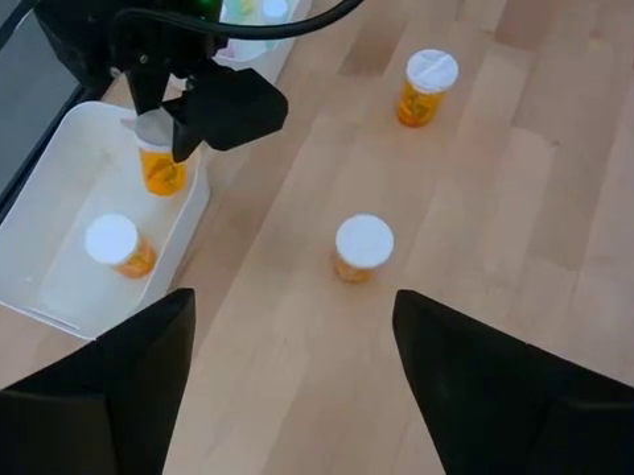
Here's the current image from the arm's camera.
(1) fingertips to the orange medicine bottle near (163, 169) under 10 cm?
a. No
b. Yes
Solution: a. No
